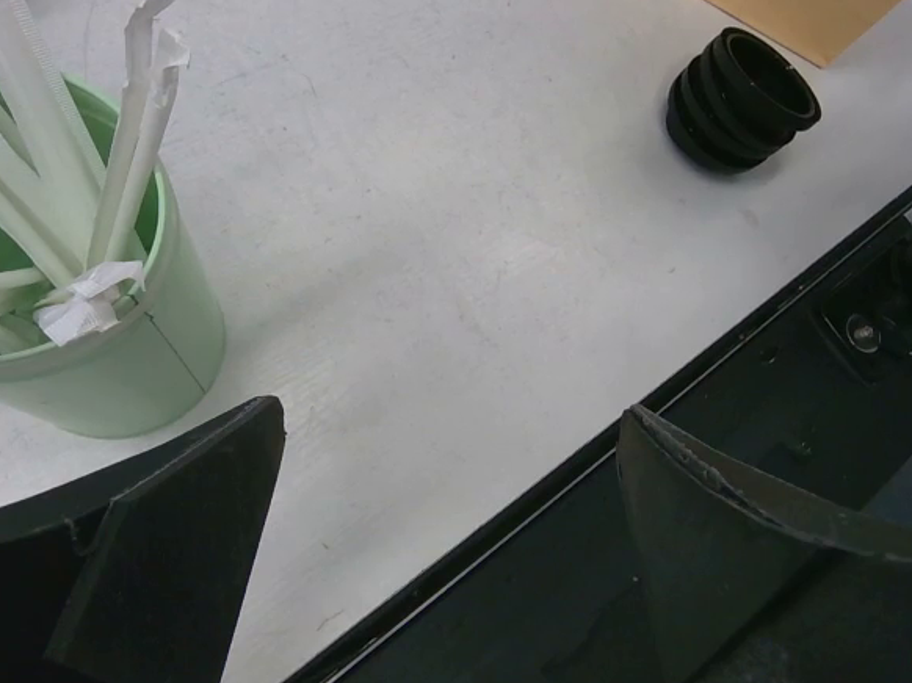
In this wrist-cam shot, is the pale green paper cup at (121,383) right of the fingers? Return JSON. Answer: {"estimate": false}
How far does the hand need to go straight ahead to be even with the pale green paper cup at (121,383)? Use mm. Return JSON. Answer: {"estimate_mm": 53}
